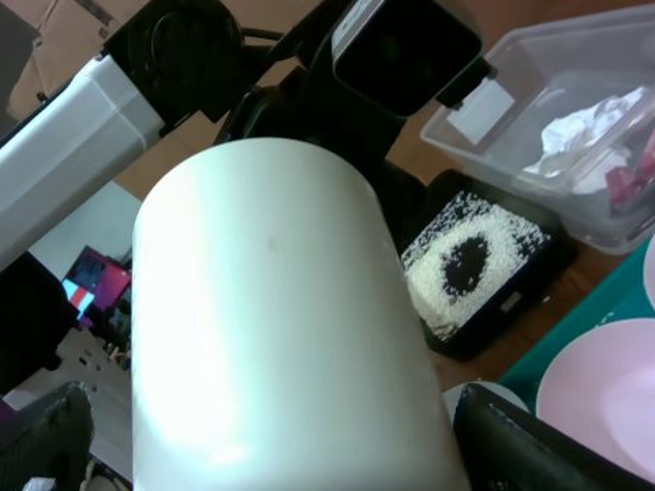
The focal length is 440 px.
How far forward must the end effector still travel before its fingertips draw even with the pink bowl near 625,388, in millimeters? A rough figure will do. Just the number.
=> 176
For the pink bowl near 625,388, what's the left/right correction for the gripper, in millimeters? A rough figure will do. Just the number. Count right as positive.
=> 255
